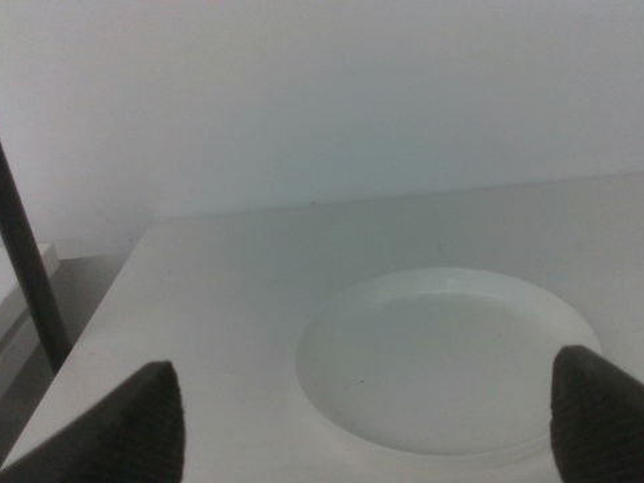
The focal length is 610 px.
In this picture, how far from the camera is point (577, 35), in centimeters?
56.1 cm
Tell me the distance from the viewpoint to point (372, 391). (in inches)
14.5 in
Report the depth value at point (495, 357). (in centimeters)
38.3 cm
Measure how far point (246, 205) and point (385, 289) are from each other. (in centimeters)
25.1 cm
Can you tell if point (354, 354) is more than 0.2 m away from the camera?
yes
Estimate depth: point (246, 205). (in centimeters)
65.6 cm
